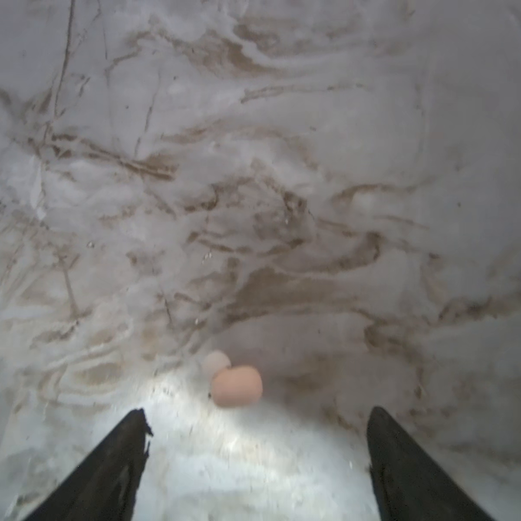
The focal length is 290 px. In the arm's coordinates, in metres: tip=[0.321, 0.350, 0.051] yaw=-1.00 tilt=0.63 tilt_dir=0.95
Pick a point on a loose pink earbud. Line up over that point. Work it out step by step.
Loose pink earbud: pixel (236, 385)
Going straight down, the gripper lands at: (273, 392)
Error right in the picture ≈ -0.012 m
Error up in the picture ≈ 0.005 m
Picture right, in the arm's axes = (cos(yaw), sin(yaw)) = (cos(-1.00), sin(-1.00)) = (0.540, -0.841)
Picture up, in the arm's axes = (-sin(yaw), cos(yaw)) = (0.841, 0.540)
Move = error right × picture right + error up × picture up = -0.012 × (0.540, -0.841) + 0.005 × (0.841, 0.540) = (-0.002, 0.013) m
New position = tip + move = (0.321, 0.350) + (-0.002, 0.013) = (0.319, 0.363) m
Distance to move = √((-0.002)² + 0.013²) = 0.013 m
Lined up before moving (within 0.02 m)? 0.013 < 0.02, so yes
